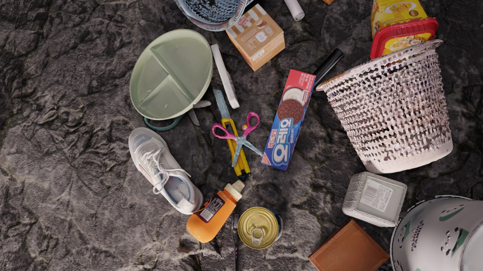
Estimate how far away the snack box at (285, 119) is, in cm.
72.3
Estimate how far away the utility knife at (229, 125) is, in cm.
77.9
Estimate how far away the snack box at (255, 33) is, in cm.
77.9
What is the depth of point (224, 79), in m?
0.78
